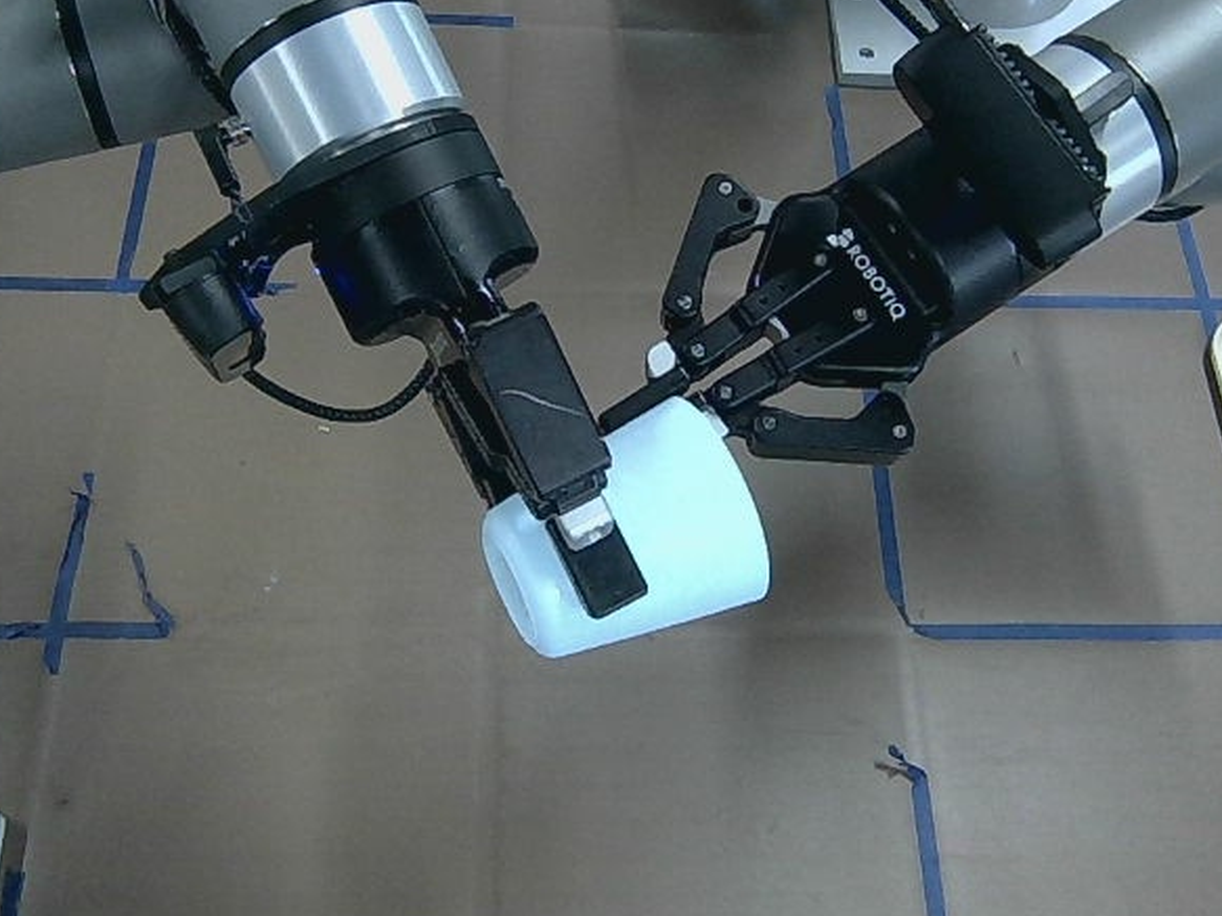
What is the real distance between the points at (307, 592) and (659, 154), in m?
0.40
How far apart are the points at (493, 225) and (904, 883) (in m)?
0.48
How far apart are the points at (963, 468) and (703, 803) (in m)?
0.28
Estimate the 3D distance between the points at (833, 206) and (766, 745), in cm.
38.2
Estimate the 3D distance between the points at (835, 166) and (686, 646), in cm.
38.3
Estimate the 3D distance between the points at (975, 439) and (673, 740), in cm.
28.4
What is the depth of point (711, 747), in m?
0.82
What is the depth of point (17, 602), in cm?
84.8
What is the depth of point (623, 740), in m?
0.83
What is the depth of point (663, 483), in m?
0.51
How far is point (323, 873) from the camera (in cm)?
78.0
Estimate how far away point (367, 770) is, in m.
0.81
